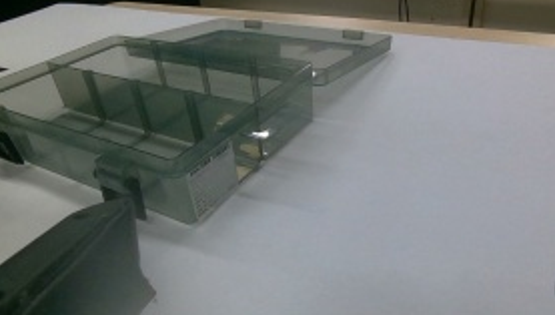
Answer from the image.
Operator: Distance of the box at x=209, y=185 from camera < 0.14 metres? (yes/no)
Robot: No
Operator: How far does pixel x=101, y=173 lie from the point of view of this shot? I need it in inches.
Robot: 8.7 inches
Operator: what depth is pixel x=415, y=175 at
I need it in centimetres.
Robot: 23.9 centimetres
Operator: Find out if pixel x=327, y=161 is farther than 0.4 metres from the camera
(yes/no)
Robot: No
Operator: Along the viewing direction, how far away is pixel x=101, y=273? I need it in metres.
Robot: 0.077 metres
